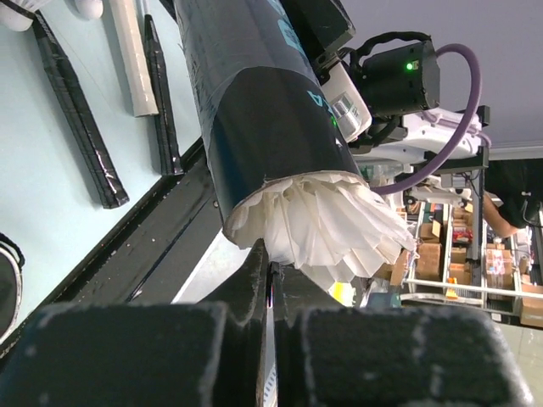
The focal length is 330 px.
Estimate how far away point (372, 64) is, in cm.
29.1
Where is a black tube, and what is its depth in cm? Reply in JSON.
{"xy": [57, 65], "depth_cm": 32.8}
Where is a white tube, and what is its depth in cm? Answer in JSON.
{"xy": [127, 21], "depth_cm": 38.7}
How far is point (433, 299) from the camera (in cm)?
396.2
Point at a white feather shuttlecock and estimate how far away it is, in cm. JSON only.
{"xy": [321, 222], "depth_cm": 13.3}
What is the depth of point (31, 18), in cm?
30.8
